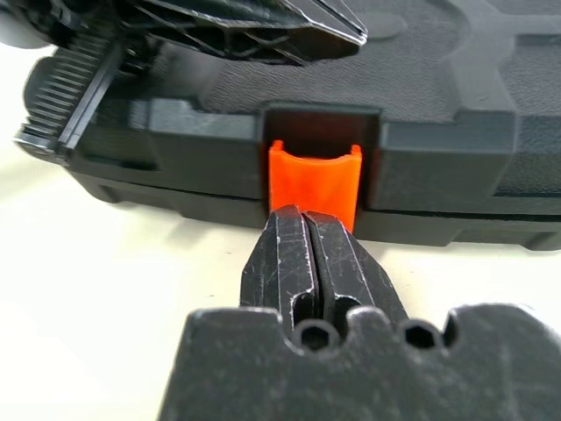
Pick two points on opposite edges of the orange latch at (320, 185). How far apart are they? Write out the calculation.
Real size ≈ 2.8 cm
Endpoints: (269, 183), (357, 188)
Size in the image = √((357 - 269)² + (188 - 183)²) = 88 px
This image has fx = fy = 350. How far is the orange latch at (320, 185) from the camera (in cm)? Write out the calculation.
Distance = focal length × real size / size in the image = 350 × 2.8 / 88 = 11.1 cm
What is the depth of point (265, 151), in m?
0.111
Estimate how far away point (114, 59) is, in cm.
11.2
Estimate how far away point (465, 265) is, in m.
0.138
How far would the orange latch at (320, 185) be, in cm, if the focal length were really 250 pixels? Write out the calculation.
Distance = focal length × real size / size in the image = 250 × 2.8 / 88 = 8.0 cm
